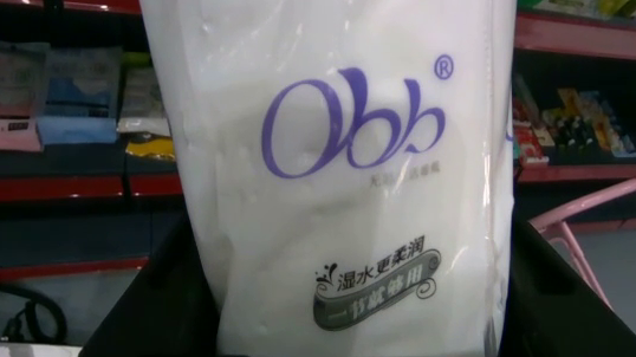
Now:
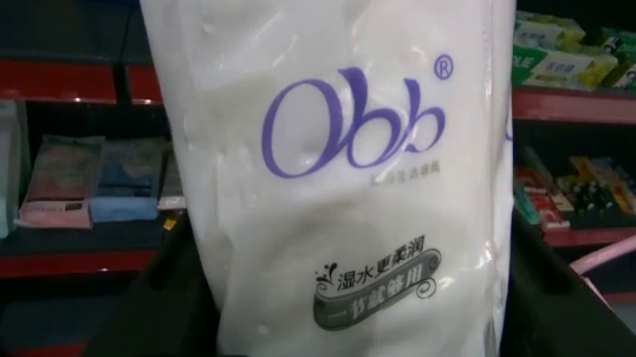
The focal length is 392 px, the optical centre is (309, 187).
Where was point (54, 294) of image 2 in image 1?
[14, 215]
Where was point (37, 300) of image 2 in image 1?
out of view
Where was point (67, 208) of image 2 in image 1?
[11, 128]
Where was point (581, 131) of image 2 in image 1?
[574, 62]
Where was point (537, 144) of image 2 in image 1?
[526, 74]
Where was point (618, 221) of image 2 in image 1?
[596, 158]
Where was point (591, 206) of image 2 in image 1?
[572, 142]
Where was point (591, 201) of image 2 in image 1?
[573, 137]
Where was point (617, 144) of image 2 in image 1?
[608, 78]
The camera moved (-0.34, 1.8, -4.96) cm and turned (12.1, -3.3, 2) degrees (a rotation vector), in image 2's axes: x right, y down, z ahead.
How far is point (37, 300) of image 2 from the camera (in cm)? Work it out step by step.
In image 1: out of view, so can't triangulate
Estimated depth ≈ 97.1 cm
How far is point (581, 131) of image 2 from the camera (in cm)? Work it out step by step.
In image 1: (574, 62)
Lens distortion: small
Corrected for the turn = (574, 62) rotated by (-12.1, 3.3, -2) degrees = (592, 136)
Shift in x = 592 - 581 = 11 px
Pixels from centre = 592 - 309 = 283 px
Depth = (focal length · move right - pixels from centre · move ahead) / shift = (392 · (-0.34) - 283 · (-4.96)) / 11 = (-133.28 - (-1403.68)) / 11 = 1270.4 / 11 = 115.5 cm
